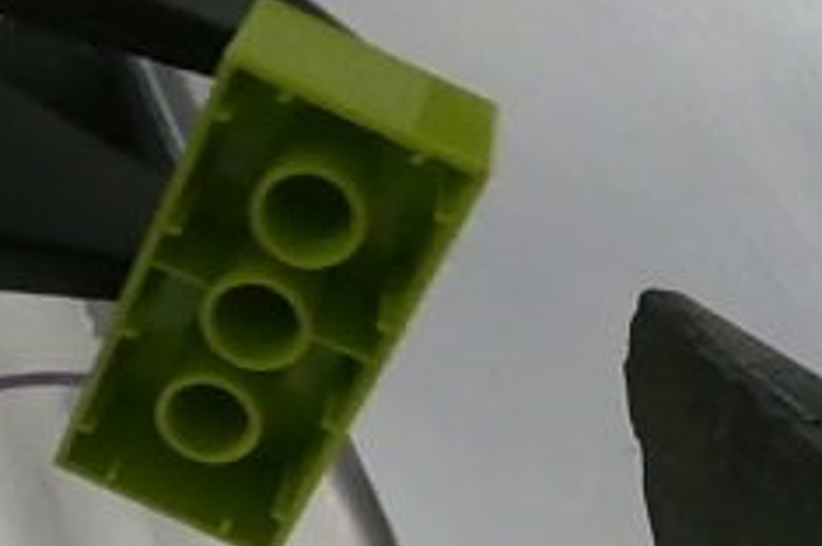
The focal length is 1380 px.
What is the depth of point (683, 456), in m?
0.13
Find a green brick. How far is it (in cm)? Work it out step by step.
Location: (330, 173)
Edges: (156, 228), (395, 336)
Span in pixels = sqrt((395 - 156)^2 + (336 - 228)^2) = 262 px
Physical span ≈ 3.0 cm
Distance = focal length * physical span / span in pixels = 1380 * 3.0 / 262 = 15.8 cm
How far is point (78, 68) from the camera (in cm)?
61.5
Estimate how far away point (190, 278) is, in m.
0.16
